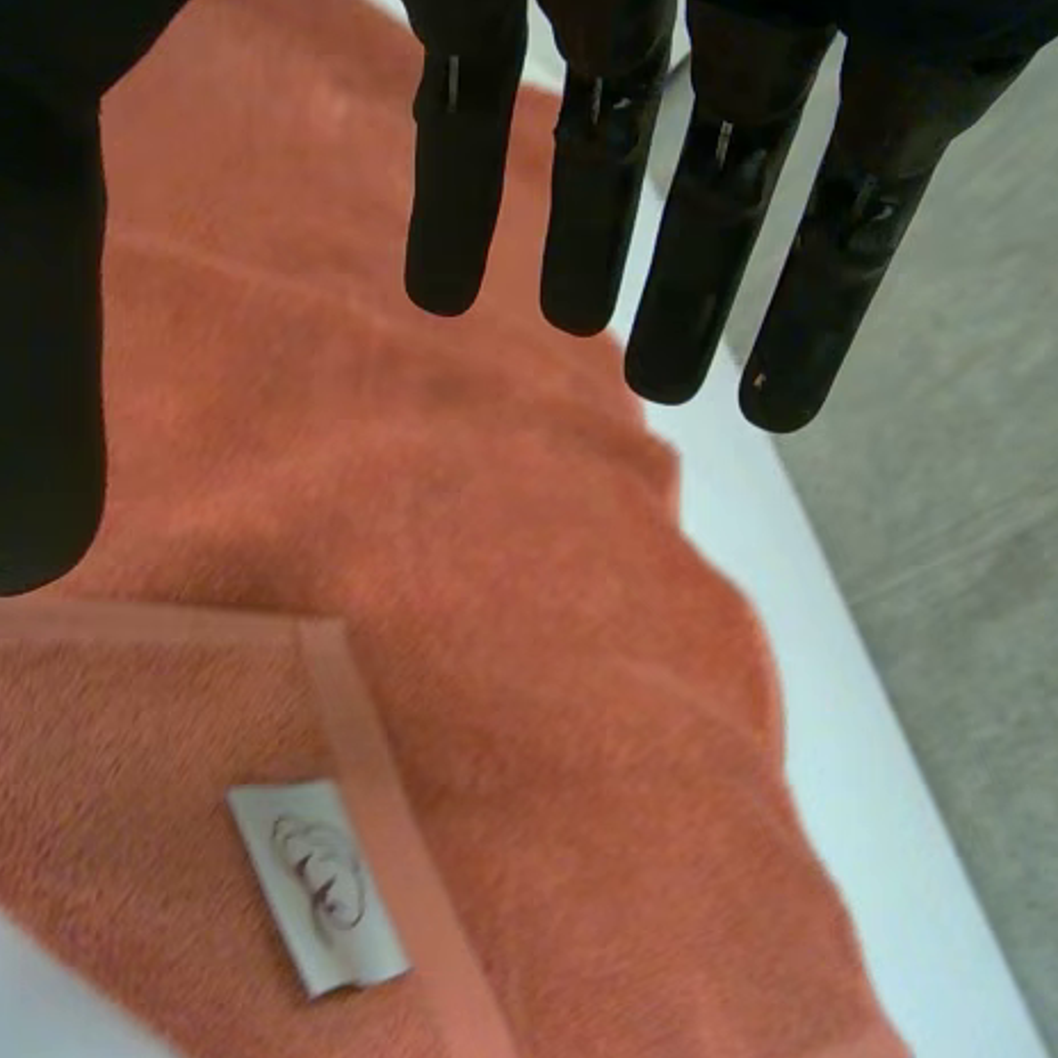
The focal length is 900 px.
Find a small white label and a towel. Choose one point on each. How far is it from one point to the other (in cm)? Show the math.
Small white label: at (315, 881), depth ≈ 23.3 cm
Towel: at (609, 894), depth ≈ 30.1 cm
Gap across the image ≈ 9.4 cm
Depth gap = 30.1 - 23.3 = 6.8 cm
Straight-line distance = sqrt(gap across the image^2 + depth gap^2) = sqrt(9.4^2 + 6.8^2) = 11.6 cm
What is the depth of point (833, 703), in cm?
52.0
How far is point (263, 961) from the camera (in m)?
0.212
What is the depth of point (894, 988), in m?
0.407
